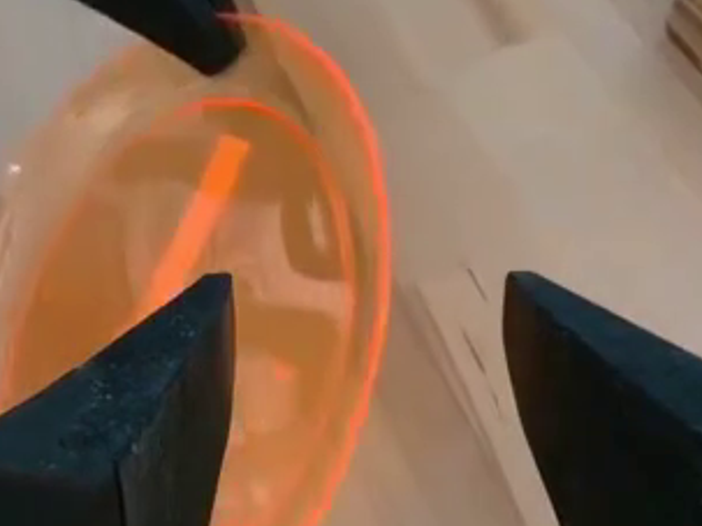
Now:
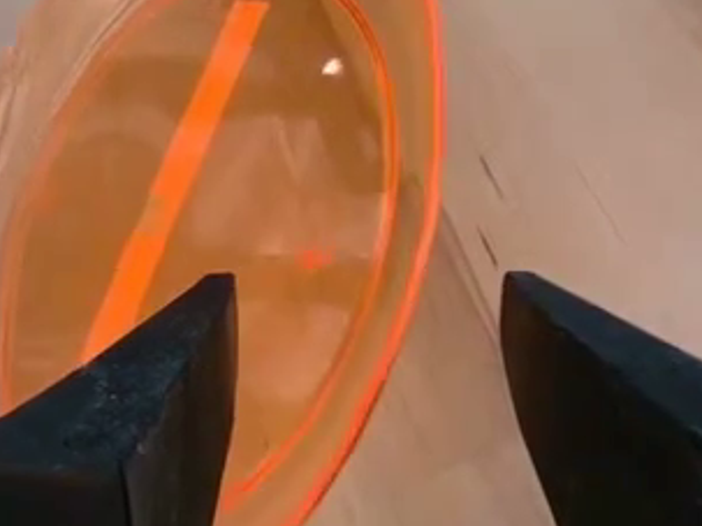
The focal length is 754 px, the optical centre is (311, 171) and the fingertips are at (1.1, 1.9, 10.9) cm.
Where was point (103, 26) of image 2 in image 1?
[100, 152]
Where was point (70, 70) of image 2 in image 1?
[68, 193]
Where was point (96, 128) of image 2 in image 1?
[92, 240]
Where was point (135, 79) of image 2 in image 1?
[130, 200]
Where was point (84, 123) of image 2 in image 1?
[80, 236]
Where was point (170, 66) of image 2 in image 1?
[162, 189]
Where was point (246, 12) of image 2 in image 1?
[232, 146]
